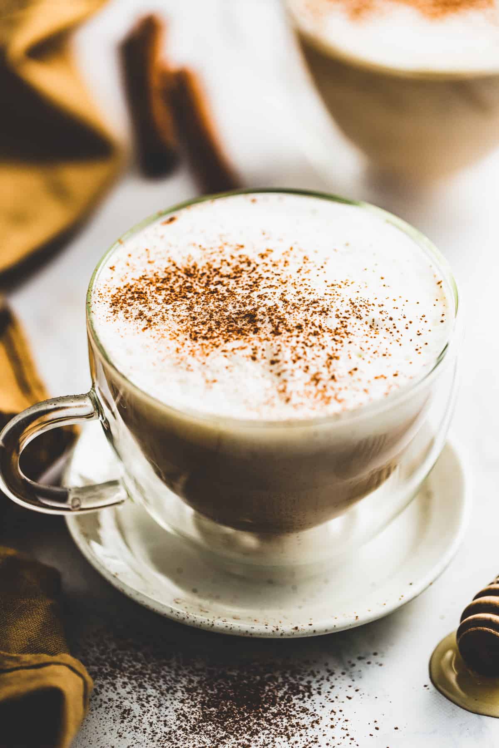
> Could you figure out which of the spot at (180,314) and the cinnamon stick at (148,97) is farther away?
The cinnamon stick at (148,97).
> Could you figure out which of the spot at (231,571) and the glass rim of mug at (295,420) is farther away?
The spot at (231,571).
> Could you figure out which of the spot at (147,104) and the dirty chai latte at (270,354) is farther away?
The spot at (147,104).
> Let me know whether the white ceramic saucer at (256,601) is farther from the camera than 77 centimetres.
Nope.
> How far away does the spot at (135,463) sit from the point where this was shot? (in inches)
15.7 inches.
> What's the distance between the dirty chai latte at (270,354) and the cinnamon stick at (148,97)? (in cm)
26.9 centimetres.
